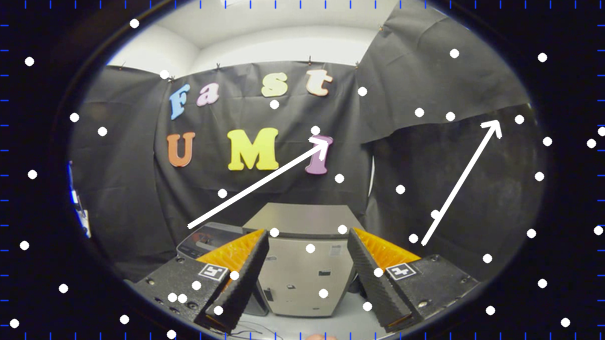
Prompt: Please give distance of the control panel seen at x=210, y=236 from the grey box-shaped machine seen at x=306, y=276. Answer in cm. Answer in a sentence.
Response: The segment joining the control panel seen at x=210, y=236 and the grey box-shaped machine seen at x=306, y=276 has a length of 54.7cm.

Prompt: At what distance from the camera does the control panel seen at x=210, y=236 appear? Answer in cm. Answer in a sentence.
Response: The range from the camera to the control panel seen at x=210, y=236 is 68.3cm.

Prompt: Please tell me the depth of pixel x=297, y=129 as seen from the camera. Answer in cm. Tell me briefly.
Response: The camera's distance to pixel x=297, y=129 comes out to 106.0cm.

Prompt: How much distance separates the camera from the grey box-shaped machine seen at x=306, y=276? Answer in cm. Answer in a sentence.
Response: In camera coordinates, the grey box-shaped machine seen at x=306, y=276 has a depth of 47.2cm.

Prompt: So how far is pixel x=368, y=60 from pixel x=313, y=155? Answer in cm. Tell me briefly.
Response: Straight-line distance, pixel x=368, y=60 to pixel x=313, y=155: 87.5cm.

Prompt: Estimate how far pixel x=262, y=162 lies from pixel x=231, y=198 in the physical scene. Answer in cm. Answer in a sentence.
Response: The direct distance between pixel x=231, y=198 and pixel x=262, y=162 works out to 40.1cm.

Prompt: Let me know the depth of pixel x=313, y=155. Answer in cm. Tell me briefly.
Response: Pixel x=313, y=155 appears at a camera distance of 107.3cm.

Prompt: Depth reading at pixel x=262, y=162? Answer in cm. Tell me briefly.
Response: In this image, the depth of pixel x=262, y=162 is roughly 106.9cm.

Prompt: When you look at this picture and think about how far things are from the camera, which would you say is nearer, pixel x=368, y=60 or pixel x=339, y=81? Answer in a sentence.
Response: Between pixel x=368, y=60 and pixel x=339, y=81, the one closer to the camera is pixel x=368, y=60.

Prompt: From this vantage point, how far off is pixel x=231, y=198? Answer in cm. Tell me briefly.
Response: In camera coordinates, pixel x=231, y=198 has a depth of 109.5cm.

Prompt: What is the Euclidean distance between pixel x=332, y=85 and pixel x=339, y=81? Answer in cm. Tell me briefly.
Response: Pixel x=339, y=81 lies at a distance from pixel x=332, y=85 of about 7.9cm.

